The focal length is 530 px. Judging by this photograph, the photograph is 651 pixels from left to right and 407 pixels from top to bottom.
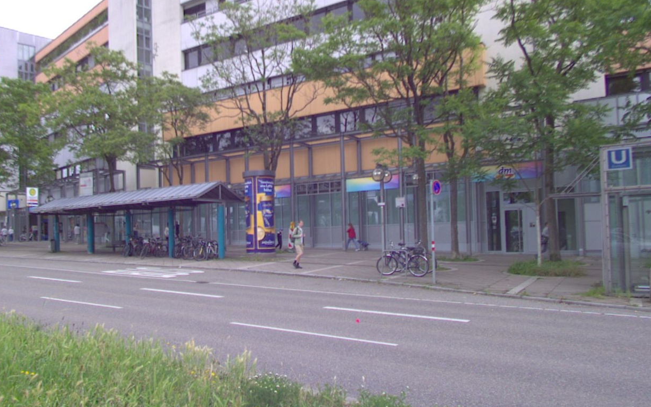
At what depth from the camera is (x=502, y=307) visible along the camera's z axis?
12213 mm

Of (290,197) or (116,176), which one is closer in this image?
(290,197)

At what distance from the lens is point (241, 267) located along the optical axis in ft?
72.1

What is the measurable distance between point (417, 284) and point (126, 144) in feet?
61.7

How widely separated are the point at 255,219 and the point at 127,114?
43.9 feet

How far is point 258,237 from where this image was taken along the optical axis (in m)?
24.8

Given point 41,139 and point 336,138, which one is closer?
point 336,138

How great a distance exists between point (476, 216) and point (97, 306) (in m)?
22.4

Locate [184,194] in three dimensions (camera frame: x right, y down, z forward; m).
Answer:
(-6.83, -0.41, 25.10)

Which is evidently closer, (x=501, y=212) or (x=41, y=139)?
(x=501, y=212)

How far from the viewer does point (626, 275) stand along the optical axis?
13.8 metres

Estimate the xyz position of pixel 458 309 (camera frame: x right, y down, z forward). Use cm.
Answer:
(280, 220, 1174)

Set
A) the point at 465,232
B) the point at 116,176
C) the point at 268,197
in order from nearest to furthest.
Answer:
the point at 268,197 < the point at 465,232 < the point at 116,176

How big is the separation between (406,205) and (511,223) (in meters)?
5.30

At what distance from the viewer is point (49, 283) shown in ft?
51.7

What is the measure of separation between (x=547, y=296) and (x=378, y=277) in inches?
232

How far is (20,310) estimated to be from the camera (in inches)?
381

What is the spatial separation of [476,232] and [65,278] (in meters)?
20.5

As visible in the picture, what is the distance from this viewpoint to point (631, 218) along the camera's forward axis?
13.9m

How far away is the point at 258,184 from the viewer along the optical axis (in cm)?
2504

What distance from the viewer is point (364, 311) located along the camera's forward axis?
11.0 m

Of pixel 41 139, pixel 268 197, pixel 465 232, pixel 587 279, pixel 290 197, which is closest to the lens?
pixel 587 279

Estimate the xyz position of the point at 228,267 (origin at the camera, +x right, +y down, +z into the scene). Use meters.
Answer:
(-4.11, 2.63, 22.02)
